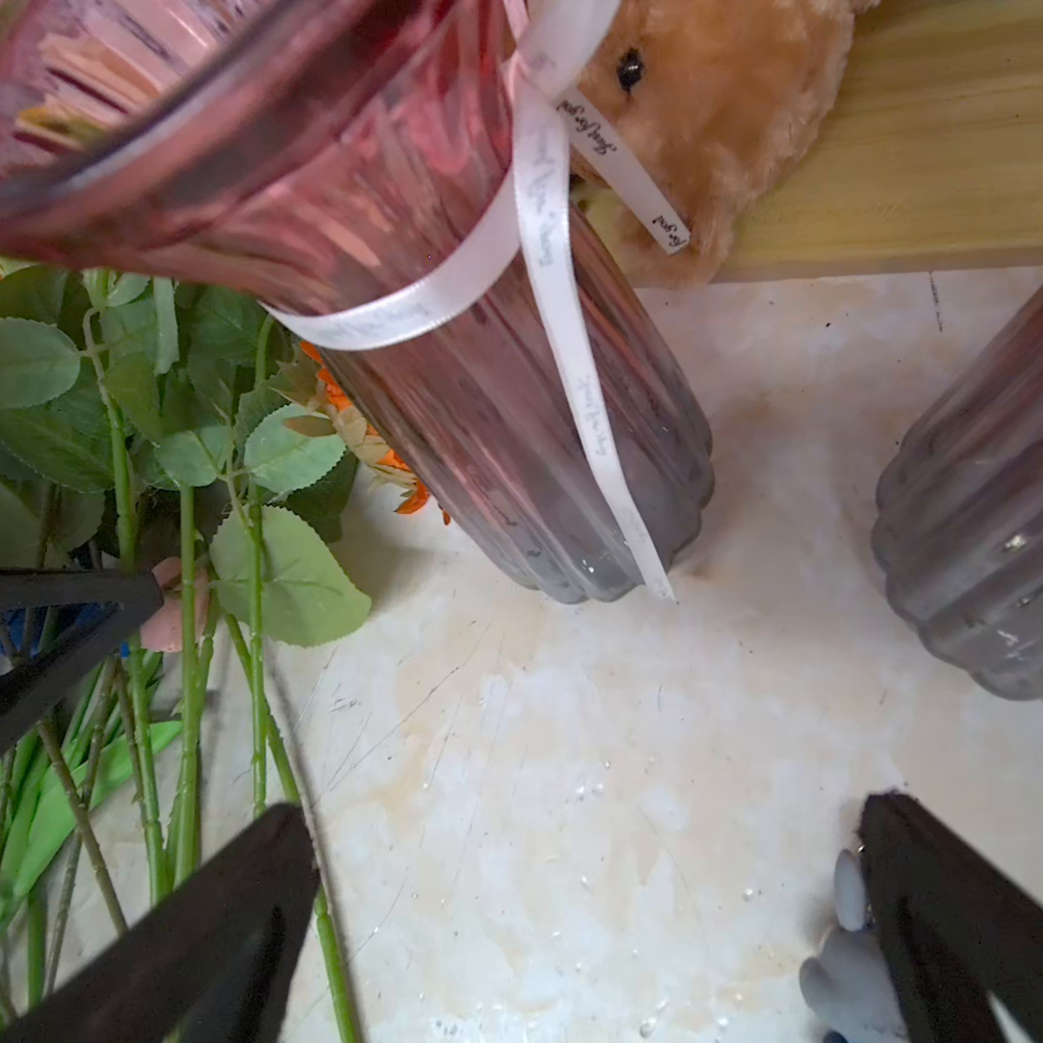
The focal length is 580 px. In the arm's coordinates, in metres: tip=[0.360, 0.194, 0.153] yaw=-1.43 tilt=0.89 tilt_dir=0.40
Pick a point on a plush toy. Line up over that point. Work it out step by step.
Plush toy: at (707, 77)
Going straight down, the gripper lands at: (698, 801)
Gap right in the image: about 0.031 m
Gap up in the image: about 0.213 m
Image right, in the arm's axes = (cos(yaw), sin(yaw)) = (cos(-1.43), sin(-1.43)) = (0.140, -0.990)
Image up, in the arm's axes = (-sin(yaw), cos(yaw)) = (0.990, 0.140)
Move = gap right * image right + gap up * image up = 0.031 * (0.140, -0.990) + 0.213 * (0.990, 0.140) = (0.215, -0.001) m
Target = tip + move = (0.360, 0.194) + (0.215, -0.001) = (0.575, 0.193) m
Length of the move = sqrt(0.215^2 + (-0.001)^2) = 0.215 m
Lined up before moving (within 0.02 m)? 0.215 >= 0.02, so no
